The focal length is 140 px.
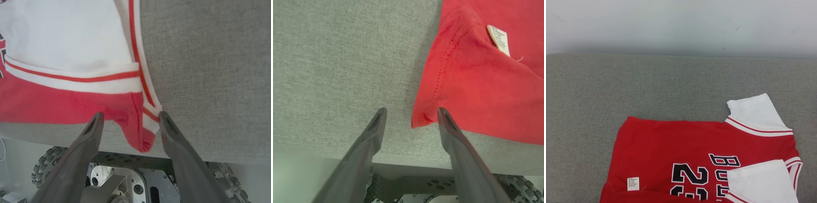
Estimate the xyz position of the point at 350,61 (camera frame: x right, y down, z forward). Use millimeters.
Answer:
(-43, -31, 103)

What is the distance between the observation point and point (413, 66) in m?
0.112

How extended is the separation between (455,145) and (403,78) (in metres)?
0.064

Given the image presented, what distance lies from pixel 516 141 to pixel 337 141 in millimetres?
189

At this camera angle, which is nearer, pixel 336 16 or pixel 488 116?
pixel 336 16

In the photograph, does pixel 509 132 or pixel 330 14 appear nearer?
pixel 330 14

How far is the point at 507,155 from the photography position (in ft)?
0.516

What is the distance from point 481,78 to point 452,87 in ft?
0.092

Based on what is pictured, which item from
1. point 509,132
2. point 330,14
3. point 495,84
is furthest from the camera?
point 509,132

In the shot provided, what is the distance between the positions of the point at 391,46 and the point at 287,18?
7.4 centimetres

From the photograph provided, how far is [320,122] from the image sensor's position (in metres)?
0.108

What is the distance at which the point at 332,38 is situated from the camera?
0.321 feet

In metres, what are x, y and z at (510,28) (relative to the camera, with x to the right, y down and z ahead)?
(0.096, -0.069, 0.124)

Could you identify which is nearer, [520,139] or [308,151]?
[308,151]

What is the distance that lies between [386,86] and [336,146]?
0.066m

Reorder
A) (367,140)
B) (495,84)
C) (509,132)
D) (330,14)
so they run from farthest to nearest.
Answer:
(509,132)
(495,84)
(330,14)
(367,140)

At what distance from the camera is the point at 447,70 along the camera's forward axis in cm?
11.3

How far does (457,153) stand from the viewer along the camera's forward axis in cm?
7.3

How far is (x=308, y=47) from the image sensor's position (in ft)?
0.313

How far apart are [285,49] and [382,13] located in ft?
0.239

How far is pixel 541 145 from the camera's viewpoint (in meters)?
0.165

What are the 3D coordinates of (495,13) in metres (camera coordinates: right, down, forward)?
(0.079, -0.080, 0.120)

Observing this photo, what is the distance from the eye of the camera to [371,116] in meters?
0.115
